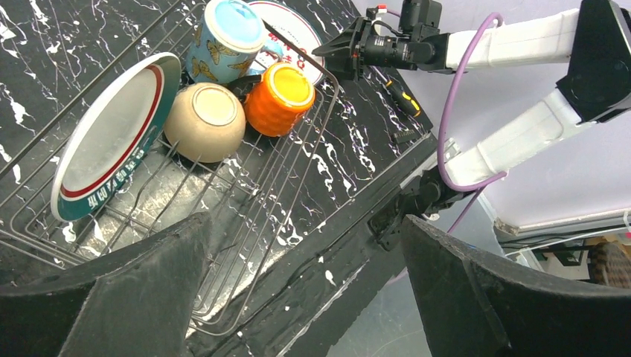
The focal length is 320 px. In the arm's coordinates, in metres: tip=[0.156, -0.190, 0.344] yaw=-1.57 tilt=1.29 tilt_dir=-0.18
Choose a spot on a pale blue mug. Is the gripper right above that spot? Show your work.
Pale blue mug: at (228, 37)
Spot straight below the gripper: (173, 273)
Offset right in the image ≈ 0.000 m
Offset up in the image ≈ 0.275 m
Image right, in the arm's axes = (cos(yaw), sin(yaw)) = (cos(-1.57), sin(-1.57)) = (0.001, -1.000)
Image up, in the arm's axes = (-sin(yaw), cos(yaw)) = (1.000, 0.001)
Move = offset right · image right + offset up · image up = 0.000 · (0.001, -1.000) + 0.275 · (1.000, 0.001) = (0.275, 0.000) m
Target = tip + move = (0.156, -0.190) + (0.275, 0.000) = (0.431, -0.190) m
Distance to move = √(0.275² + 0.000²) = 0.275 m
Lined up (within 0.02 m)? 0.275 ≥ 0.02, so no
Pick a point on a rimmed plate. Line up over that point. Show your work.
Rimmed plate: at (111, 134)
Spot straight below the gripper: (173, 273)
Offset right in the image ≈ -0.098 m
Offset up in the image ≈ 0.136 m
Image right, in the arm's axes = (cos(yaw), sin(yaw)) = (cos(-1.57), sin(-1.57)) = (0.001, -1.000)
Image up, in the arm's axes = (-sin(yaw), cos(yaw)) = (1.000, 0.001)
Move = offset right · image right + offset up · image up = -0.098 · (0.001, -1.000) + 0.136 · (1.000, 0.001) = (0.136, 0.098) m
Target = tip + move = (0.156, -0.190) + (0.136, 0.098) = (0.292, -0.092) m
Distance to move = √(0.136² + 0.098²) = 0.168 m
Already lined up (within 0.02 m)? 0.168 ≥ 0.02, so no
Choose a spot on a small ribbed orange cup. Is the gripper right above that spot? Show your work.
Small ribbed orange cup: at (279, 97)
Spot straight below the gripper: (173, 273)
Offset right in the image ≈ 0.087 m
Offset up in the image ≈ 0.233 m
Image right, in the arm's axes = (cos(yaw), sin(yaw)) = (cos(-1.57), sin(-1.57)) = (0.001, -1.000)
Image up, in the arm's axes = (-sin(yaw), cos(yaw)) = (1.000, 0.001)
Move = offset right · image right + offset up · image up = 0.087 · (0.001, -1.000) + 0.233 · (1.000, 0.001) = (0.233, -0.087) m
Target = tip + move = (0.156, -0.190) + (0.233, -0.087) = (0.389, -0.277) m
Distance to move = √(0.233² + (-0.087)²) = 0.249 m
Lined up (within 0.02 m)? 0.249 ≥ 0.02, so no
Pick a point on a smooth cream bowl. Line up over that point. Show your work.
Smooth cream bowl: at (205, 123)
Spot straight below the gripper: (173, 273)
Offset right in the image ≈ -0.003 m
Offset up in the image ≈ 0.179 m
Image right, in the arm's axes = (cos(yaw), sin(yaw)) = (cos(-1.57), sin(-1.57)) = (0.001, -1.000)
Image up, in the arm's axes = (-sin(yaw), cos(yaw)) = (1.000, 0.001)
Move = offset right · image right + offset up · image up = -0.003 · (0.001, -1.000) + 0.179 · (1.000, 0.001) = (0.179, 0.003) m
Target = tip + move = (0.156, -0.190) + (0.179, 0.003) = (0.335, -0.187) m
Distance to move = √(0.179² + 0.003²) = 0.179 m
Already lined up (within 0.02 m)? 0.179 ≥ 0.02, so no
